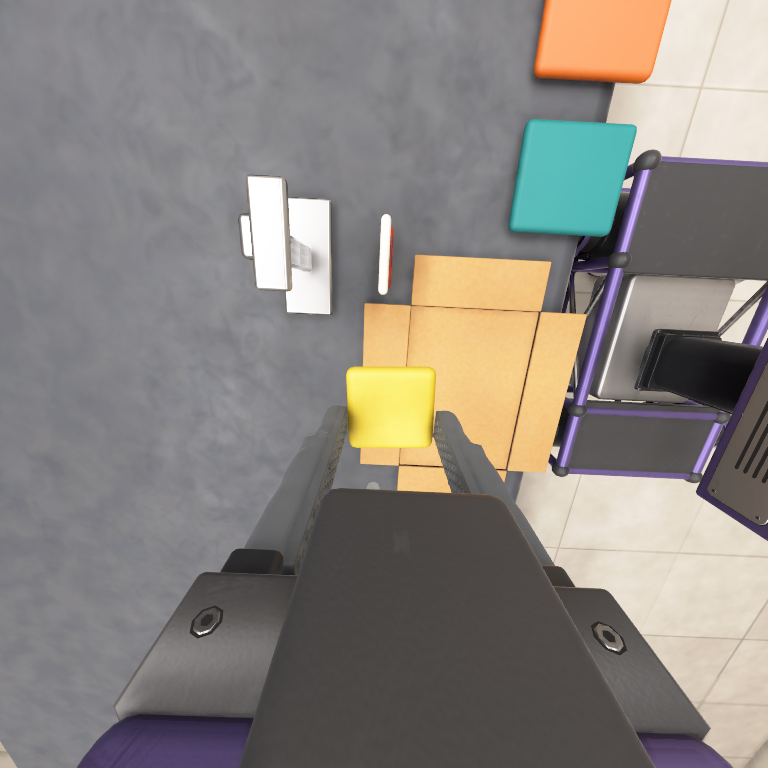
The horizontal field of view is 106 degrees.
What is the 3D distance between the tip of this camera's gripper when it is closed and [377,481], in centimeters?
24.2

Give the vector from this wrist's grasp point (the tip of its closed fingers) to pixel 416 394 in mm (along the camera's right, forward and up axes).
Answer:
(14, -10, 16)

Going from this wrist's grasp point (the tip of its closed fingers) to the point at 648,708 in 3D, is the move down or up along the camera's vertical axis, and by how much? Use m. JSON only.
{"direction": "down", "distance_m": 0.023}

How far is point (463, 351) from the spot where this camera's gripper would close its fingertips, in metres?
0.187

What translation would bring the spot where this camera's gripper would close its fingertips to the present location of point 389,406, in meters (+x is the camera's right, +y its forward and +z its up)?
(-0.001, -0.008, 0.009)

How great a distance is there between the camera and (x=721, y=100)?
0.869 metres

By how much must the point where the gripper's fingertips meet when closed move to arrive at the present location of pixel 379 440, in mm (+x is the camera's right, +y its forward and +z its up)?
(-7, -1, -11)

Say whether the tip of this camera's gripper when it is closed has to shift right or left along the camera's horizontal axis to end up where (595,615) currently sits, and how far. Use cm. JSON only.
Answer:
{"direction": "right", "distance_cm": 3.4}

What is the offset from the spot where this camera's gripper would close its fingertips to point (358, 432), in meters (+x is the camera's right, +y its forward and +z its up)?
(-0.019, -0.003, -0.006)

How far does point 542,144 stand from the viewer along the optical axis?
25.6 centimetres

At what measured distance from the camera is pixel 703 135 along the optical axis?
35.29 inches

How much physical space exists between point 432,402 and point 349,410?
47mm

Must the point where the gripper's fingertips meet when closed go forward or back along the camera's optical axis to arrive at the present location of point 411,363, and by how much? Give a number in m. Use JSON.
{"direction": "forward", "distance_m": 0.160}

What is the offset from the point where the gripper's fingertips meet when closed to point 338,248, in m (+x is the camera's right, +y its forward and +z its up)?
(-0.051, 0.127, 0.162)

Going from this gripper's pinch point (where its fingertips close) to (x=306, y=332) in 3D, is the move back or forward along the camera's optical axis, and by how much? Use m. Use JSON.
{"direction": "forward", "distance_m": 0.154}

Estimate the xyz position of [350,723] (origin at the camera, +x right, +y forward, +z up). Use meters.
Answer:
(-0.003, 0.022, -0.026)

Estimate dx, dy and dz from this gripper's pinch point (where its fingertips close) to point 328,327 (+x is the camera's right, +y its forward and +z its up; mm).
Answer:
(-66, 152, 85)

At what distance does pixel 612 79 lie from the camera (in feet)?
0.804

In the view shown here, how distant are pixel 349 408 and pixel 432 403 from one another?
0.047m

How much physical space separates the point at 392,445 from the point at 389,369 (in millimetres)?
46
